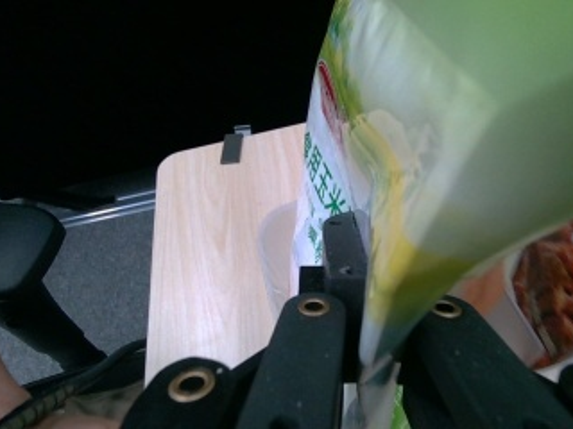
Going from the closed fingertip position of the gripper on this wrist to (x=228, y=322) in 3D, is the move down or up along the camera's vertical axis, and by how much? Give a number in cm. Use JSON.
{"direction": "down", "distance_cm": 8.2}

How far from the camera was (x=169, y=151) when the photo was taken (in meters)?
1.062

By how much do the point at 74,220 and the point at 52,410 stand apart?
121.6 cm

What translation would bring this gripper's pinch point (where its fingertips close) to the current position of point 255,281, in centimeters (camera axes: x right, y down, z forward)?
(-4.5, 5.1, 23.5)

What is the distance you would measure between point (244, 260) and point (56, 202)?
113.6 centimetres

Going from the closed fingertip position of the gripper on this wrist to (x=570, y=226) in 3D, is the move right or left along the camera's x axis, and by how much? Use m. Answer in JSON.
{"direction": "right", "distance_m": 0.148}

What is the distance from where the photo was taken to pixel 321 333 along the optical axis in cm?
6.4

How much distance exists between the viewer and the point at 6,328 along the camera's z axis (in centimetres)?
47.0

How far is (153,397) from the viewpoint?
5.5 cm

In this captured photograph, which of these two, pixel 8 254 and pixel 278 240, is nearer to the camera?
pixel 278 240

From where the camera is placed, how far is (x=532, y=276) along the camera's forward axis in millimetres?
248

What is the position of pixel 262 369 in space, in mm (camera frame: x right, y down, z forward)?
(-3, 23, 57)

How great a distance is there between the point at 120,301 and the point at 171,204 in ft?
2.705

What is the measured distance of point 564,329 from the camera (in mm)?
206

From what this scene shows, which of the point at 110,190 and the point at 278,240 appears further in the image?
the point at 110,190

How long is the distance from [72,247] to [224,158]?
1.025 m

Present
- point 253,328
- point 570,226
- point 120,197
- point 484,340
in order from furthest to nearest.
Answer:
point 120,197, point 253,328, point 570,226, point 484,340

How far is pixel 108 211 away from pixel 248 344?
1.134 metres

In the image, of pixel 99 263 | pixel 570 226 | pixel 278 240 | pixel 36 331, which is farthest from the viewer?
pixel 99 263

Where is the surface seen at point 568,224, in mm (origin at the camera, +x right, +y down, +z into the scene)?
(166, 6, 215)

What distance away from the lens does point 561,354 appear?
0.206 metres

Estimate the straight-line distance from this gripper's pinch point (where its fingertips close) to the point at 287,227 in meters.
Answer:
0.171

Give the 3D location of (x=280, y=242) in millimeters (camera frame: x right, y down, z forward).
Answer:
(-4, 20, 279)

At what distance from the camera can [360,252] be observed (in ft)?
0.285

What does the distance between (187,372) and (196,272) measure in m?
0.311

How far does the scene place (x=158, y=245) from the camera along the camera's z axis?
0.387 m

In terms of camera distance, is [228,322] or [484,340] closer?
[484,340]
